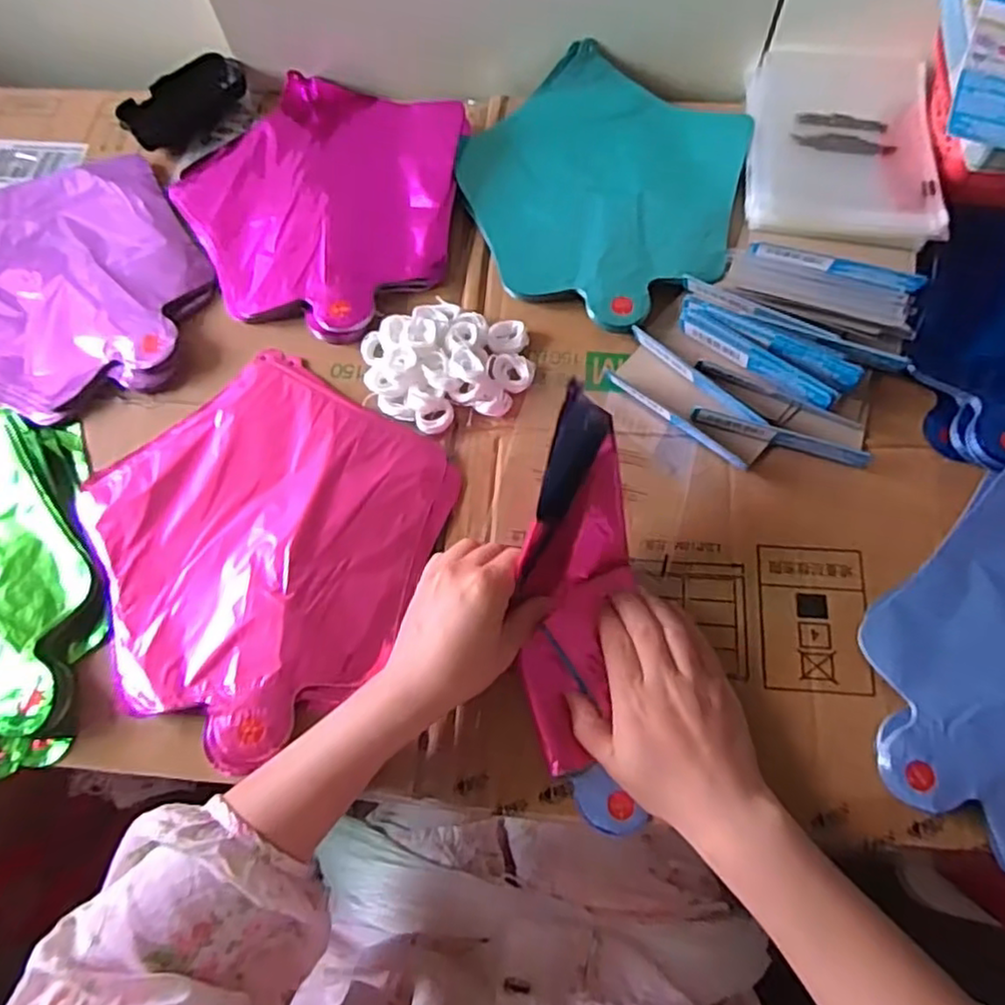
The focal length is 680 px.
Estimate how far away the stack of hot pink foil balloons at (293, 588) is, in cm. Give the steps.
Edges: (118, 701), (443, 446)
True size ≈ 26.7 cm
Apparent size = √((443 − 118)² + (701 − 446)²) = 413 px
Distance = focal length × true size ÷ apparent size = 680 × 26.7 ÷ 413 = 44.0 cm
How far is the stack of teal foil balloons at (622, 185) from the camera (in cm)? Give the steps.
Edges: (464, 141), (724, 270)
True size ≈ 22.6 cm
Apparent size = √((724 − 464)² + (270 − 141)²) = 290 px
Distance = focal length × true size ÷ apparent size = 680 × 22.6 ÷ 290 = 53.0 cm
